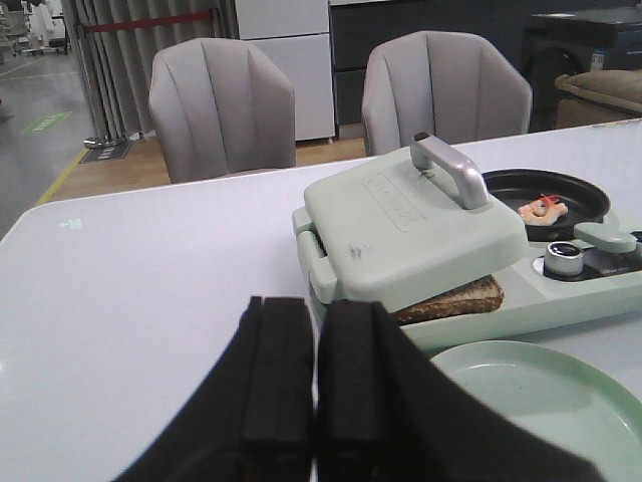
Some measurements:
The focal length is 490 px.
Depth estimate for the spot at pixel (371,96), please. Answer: It's about 136.1 centimetres away.
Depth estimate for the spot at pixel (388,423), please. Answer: It's about 8.1 centimetres away.
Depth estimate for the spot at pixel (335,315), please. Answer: It's about 10.8 centimetres away.
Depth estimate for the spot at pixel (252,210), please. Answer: It's about 79.5 centimetres away.
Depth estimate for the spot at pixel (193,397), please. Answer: It's about 7.8 centimetres away.
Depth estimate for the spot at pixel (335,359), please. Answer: It's about 9.4 centimetres away.
